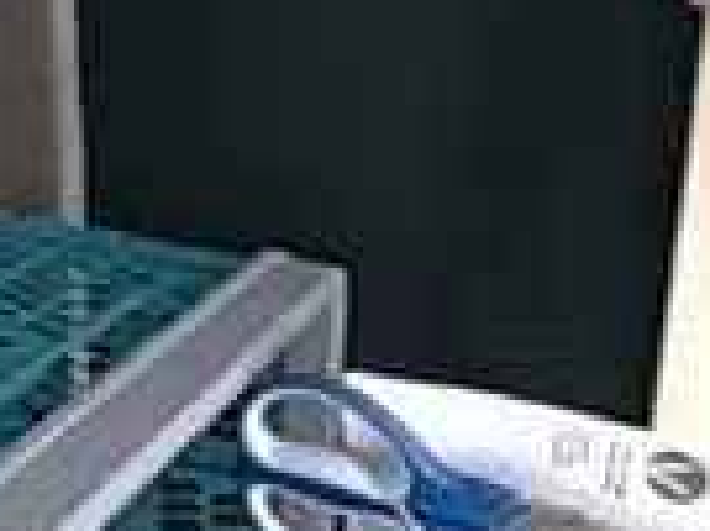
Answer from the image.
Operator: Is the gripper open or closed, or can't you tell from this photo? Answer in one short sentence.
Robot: It can't be told, because no gripper fingers are clearly visible in the photo.
Operator: Depth-wise, the scissors at (402,507) or the point at (681,86): which comes first?
Robot: That would be the scissors at (402,507).
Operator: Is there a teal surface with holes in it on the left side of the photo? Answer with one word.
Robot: Yes
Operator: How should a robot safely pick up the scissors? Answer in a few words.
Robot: Grip the handles, avoiding the blades.
